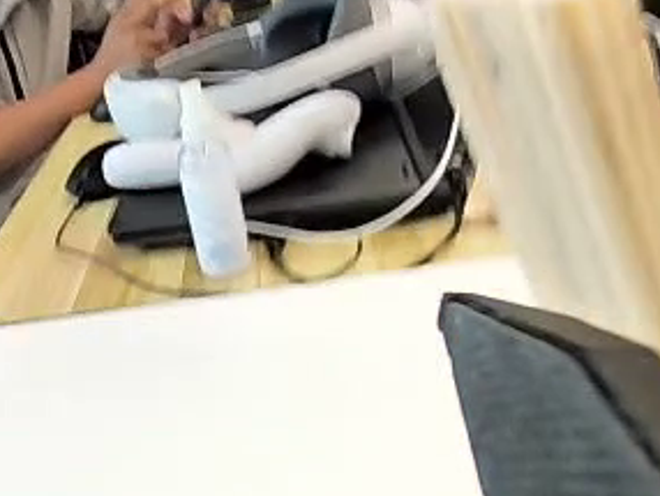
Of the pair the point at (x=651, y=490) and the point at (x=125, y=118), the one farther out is the point at (x=125, y=118).
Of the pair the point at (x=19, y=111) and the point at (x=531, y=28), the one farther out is the point at (x=19, y=111).
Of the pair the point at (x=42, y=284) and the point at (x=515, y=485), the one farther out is the point at (x=42, y=284).
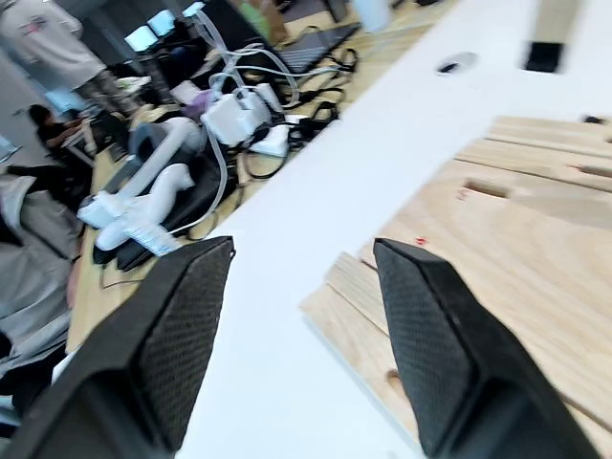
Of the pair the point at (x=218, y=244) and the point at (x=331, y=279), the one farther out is the point at (x=331, y=279).
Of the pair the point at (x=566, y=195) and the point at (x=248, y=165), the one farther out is the point at (x=248, y=165).
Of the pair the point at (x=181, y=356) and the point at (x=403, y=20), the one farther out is the point at (x=403, y=20).
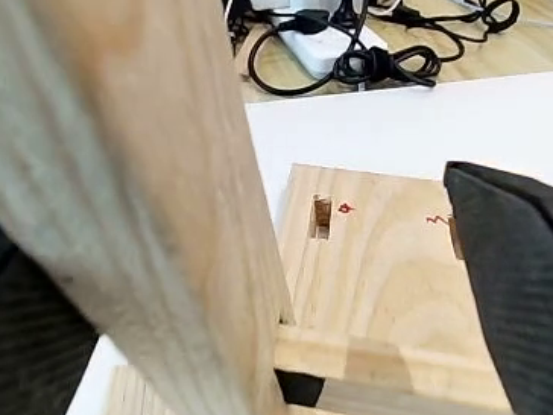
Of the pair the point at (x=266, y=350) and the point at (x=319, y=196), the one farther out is the point at (x=319, y=196).
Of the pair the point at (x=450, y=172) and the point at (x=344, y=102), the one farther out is the point at (x=344, y=102).
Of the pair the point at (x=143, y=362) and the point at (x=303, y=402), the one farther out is the point at (x=303, y=402).
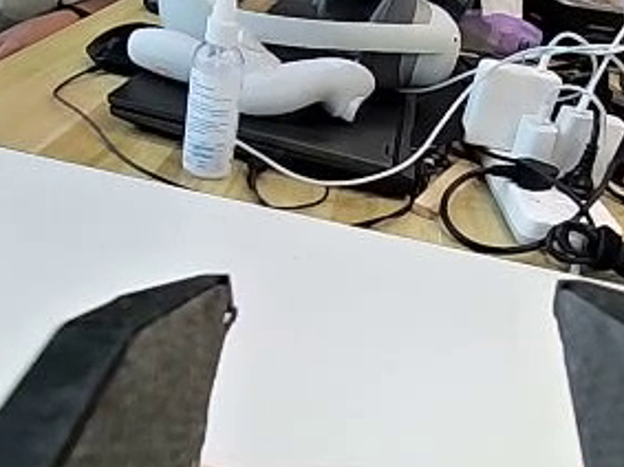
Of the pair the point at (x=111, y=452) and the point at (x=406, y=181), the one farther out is the point at (x=406, y=181).
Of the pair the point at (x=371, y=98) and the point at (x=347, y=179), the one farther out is the point at (x=371, y=98).
